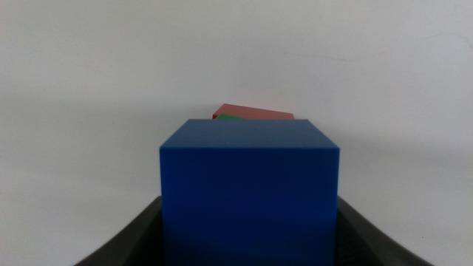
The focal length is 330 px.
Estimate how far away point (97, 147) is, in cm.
24.5
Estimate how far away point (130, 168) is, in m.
0.25
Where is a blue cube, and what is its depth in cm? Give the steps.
Position in the image: (250, 169)
Endpoints: (162, 192), (336, 192)
Span in the image = 336 − 162 = 174 px
Real span ≈ 5.3 cm
Depth = focal length × real span / span in the image = 330 × 5.3 / 174 = 10.1 cm
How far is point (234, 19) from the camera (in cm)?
22.2
